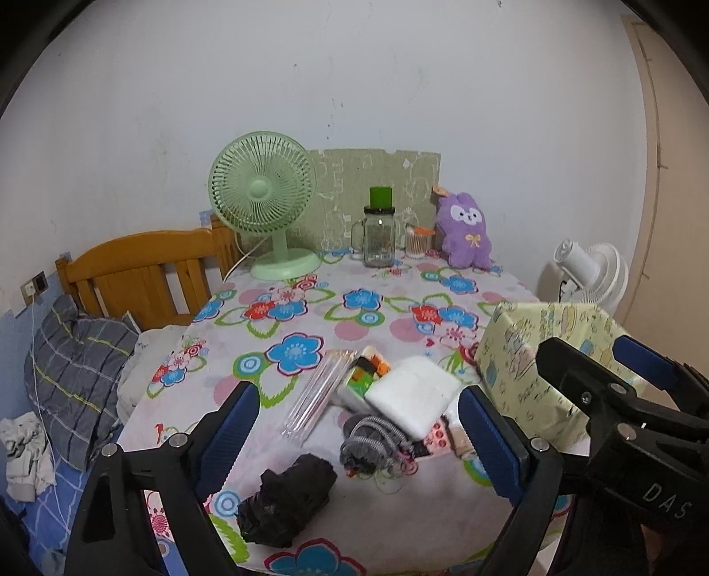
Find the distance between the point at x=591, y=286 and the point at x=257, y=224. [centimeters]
94.3 cm

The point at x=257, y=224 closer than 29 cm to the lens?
no

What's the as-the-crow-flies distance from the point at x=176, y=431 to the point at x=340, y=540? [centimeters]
21.7 cm

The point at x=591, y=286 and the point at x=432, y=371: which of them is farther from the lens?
the point at x=591, y=286

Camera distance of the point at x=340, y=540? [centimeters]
16.1 cm

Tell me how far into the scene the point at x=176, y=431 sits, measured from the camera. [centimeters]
24.1 cm

